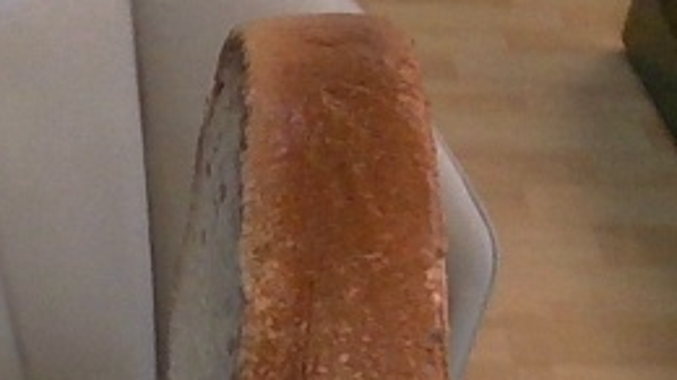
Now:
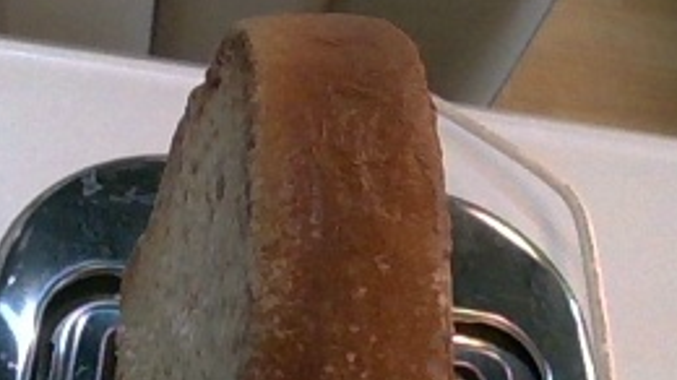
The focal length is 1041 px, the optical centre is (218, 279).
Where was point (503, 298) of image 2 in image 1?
out of view
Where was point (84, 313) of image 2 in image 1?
out of view
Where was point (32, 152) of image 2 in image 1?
out of view
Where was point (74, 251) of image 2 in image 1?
out of view
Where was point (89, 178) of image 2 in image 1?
out of view
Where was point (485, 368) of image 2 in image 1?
out of view
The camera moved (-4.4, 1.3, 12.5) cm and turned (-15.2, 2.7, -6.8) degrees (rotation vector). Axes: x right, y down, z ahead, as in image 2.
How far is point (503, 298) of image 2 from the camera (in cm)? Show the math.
Same point in image 1: out of view, so can't triangulate
Depth by eye: about 26.0 cm
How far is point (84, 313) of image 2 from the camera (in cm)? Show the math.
Same point in image 1: out of view, so can't triangulate
Depth by eye: about 24.6 cm
